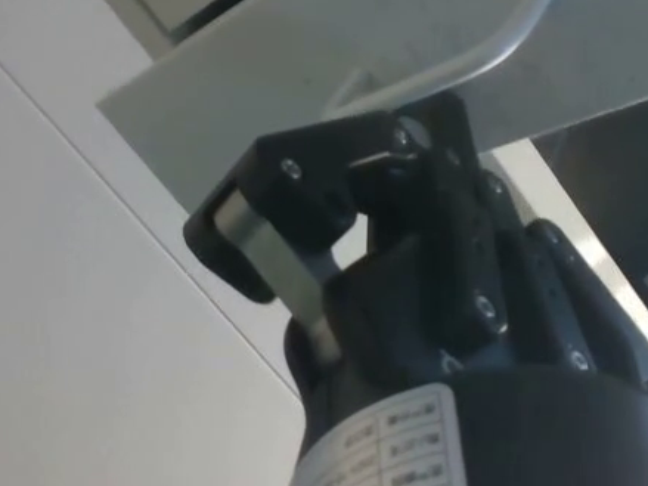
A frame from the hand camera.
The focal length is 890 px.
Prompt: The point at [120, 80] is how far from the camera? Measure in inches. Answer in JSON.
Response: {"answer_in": 44.1}

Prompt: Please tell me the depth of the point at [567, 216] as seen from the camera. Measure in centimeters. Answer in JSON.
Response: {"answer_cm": 178.5}

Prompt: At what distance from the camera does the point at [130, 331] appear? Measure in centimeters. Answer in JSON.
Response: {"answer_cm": 117.7}

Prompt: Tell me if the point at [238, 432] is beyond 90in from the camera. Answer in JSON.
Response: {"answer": false}

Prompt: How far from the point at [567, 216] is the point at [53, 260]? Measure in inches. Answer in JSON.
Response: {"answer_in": 41.5}

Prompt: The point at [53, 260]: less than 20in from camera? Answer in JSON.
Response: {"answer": false}

